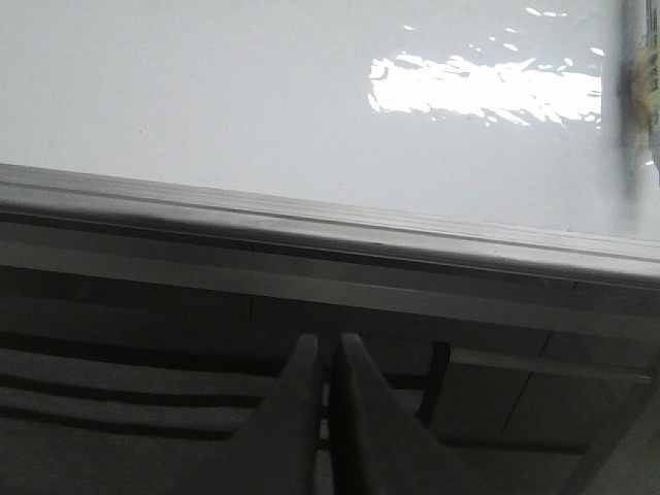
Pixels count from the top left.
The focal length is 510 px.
The distance from the camera to the spot at pixel (258,452) is 2.7 in.
In camera coordinates, the spot at pixel (591,76) has a depth of 9.7 in.
In this image, the depth of the spot at pixel (261,133) is roughly 9.6 in.
The distance between the lens and the spot at pixel (407,45) is 9.9 in.
Relative to the camera, the spot at pixel (488,242) sits at a depth of 9.2 in.
